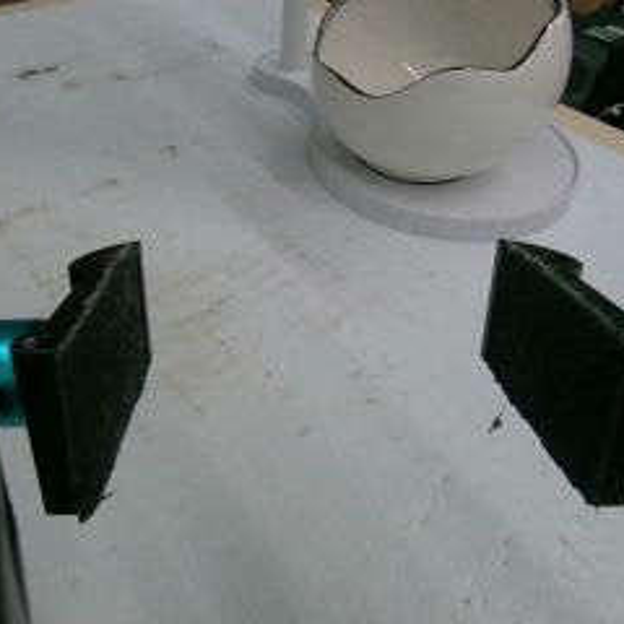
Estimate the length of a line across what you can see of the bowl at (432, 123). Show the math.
Physical span ≈ 12.5 cm
Edge pixels: (313, 91), (562, 91)
Apparent span = 562 - 313 = 249 px
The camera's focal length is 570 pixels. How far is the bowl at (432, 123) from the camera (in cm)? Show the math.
Distance from the camera = focal length × physical span / apparent span = 570 × 12.5 / 249 = 28.6 cm
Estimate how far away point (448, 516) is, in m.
0.200
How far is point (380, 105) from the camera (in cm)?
27.1
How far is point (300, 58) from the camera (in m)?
0.423
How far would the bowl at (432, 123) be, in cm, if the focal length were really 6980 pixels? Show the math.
Distance from the camera = focal length × physical span / apparent span = 6980 × 12.5 / 249 = 350.4 cm
